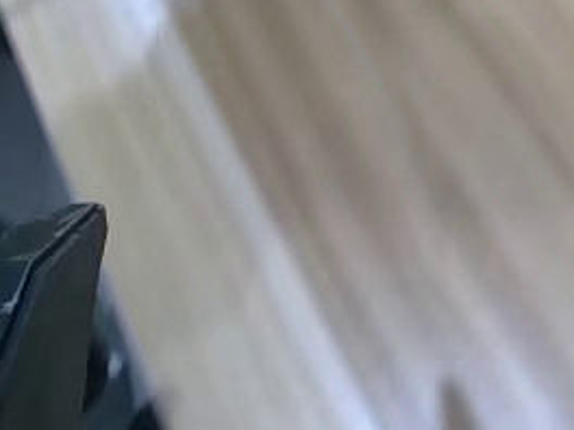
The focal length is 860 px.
Input: Range to the spot at pixel (501, 242)?
Output: Around 255 millimeters
Input: Range to the spot at pixel (277, 131)?
Output: Around 274 millimeters
Input: Range to the spot at pixel (481, 239)?
Output: Around 255 millimeters
Input: Range to the spot at pixel (14, 381)?
Output: Around 90 millimeters
Input: Range to the spot at pixel (551, 166)?
Output: Around 263 millimeters
Input: Range to the spot at pixel (88, 266)?
Output: Around 121 millimeters
Input: Need depth of the spot at pixel (557, 381) from the camera.
Output: Around 239 millimeters
Input: Let me check the distance from the spot at pixel (277, 131) to the spot at pixel (551, 166).
Output: Around 85 millimeters
